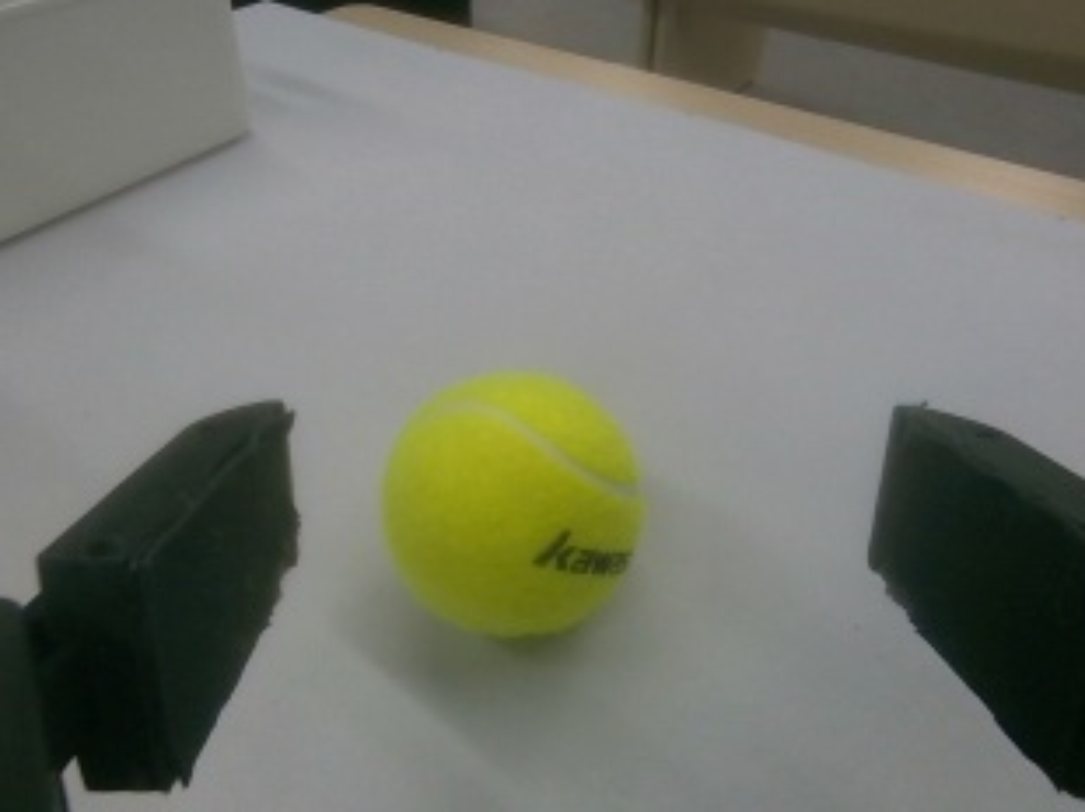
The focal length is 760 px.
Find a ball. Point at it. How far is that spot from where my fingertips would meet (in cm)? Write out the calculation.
Where the fingertips would meet: pixel (573, 435), depth ≈ 11.2 cm
Ball: pixel (512, 502), depth ≈ 16.9 cm
Ahead = object depth - fingertip depth = 16.9 - 11.2 = 5.7 cm
Right of the fingertips ≈ -0.9 cm
Down from the fingertips ≈ 1.8 cm
Total distance = √(ahead² + right² + down²) = √(5.7² + (-0.9)² + 1.8²) = 6.0 cm
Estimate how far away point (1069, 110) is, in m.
1.782
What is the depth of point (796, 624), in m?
0.212
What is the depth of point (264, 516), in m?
0.086
